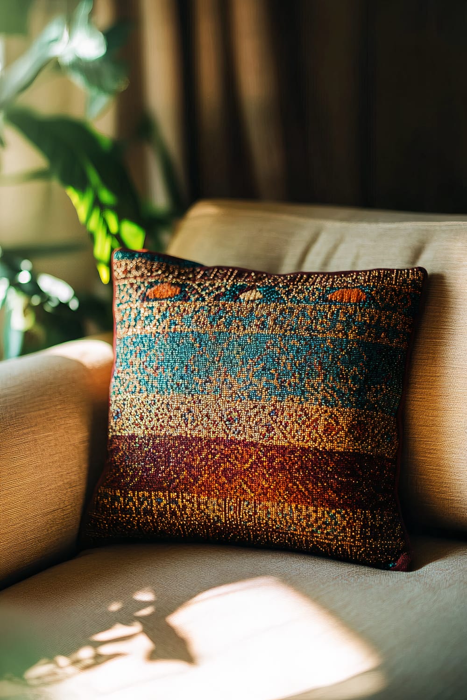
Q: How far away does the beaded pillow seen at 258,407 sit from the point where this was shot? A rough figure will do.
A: 137 cm
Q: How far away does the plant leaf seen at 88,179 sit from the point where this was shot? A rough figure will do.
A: 186 cm
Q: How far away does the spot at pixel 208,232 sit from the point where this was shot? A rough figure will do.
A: 171 cm
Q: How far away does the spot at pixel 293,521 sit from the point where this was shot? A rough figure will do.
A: 136 cm
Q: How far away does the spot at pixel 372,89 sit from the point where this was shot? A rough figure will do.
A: 197 cm
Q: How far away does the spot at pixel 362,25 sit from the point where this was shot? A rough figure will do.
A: 195 cm
